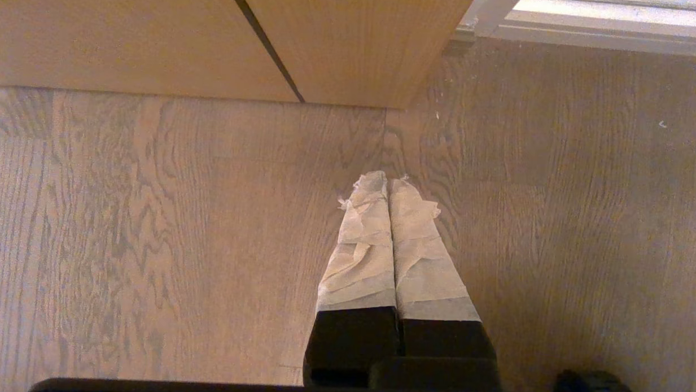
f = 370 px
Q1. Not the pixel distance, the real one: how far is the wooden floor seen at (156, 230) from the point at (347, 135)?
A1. roughly 33.9cm

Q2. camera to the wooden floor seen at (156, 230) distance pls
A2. roughly 58.2cm

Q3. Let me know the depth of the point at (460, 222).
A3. roughly 57.4cm

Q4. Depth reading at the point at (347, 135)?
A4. roughly 57.4cm

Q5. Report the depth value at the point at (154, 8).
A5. roughly 27.8cm

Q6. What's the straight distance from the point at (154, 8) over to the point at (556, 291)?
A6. roughly 63.4cm

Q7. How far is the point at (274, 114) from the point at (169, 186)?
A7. roughly 20.2cm

